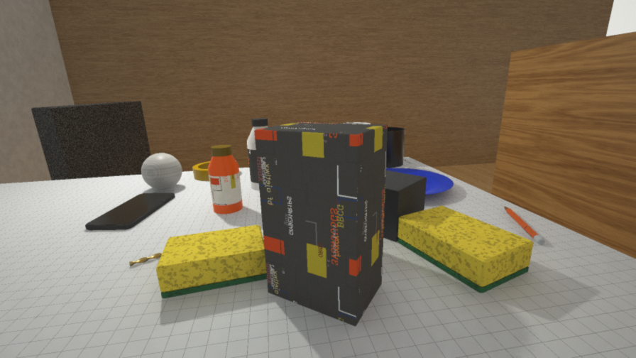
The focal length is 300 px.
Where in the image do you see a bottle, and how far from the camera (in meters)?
(224, 180), 0.456 meters

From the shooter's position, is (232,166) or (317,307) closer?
(317,307)

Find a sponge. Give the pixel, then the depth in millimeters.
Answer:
(465, 246), 287 millimeters

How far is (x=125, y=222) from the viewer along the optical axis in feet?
1.41

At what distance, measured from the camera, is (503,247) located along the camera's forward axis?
0.28m

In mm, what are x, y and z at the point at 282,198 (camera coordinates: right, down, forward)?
(-28, 16, 243)

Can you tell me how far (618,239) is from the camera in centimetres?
58.7

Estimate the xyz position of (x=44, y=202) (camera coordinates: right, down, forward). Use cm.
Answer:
(-49.9, 4.2, 54.9)

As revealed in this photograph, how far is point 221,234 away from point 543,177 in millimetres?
778

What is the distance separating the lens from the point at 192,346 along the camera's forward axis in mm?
225

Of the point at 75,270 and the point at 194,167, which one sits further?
the point at 194,167

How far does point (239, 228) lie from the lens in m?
0.34

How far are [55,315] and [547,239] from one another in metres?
0.52

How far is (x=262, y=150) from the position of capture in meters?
0.24

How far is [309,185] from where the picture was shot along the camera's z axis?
22.6 centimetres

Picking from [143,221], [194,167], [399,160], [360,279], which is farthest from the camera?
[399,160]

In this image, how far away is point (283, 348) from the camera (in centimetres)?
22.1

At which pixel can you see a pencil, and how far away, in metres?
(525, 226), 0.386 metres

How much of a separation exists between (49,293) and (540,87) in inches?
38.19

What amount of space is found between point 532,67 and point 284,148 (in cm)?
80.3
